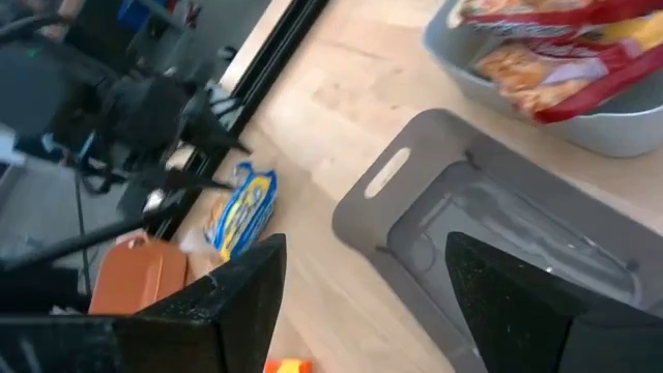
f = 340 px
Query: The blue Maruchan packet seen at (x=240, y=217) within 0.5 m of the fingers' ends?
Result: Yes
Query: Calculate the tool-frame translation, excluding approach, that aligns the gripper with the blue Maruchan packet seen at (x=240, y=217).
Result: 0.135 m left and 0.139 m down
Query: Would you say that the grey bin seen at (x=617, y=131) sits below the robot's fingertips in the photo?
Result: No
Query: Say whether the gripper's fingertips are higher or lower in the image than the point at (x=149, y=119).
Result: Lower
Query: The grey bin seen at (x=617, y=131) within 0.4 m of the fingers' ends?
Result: Yes
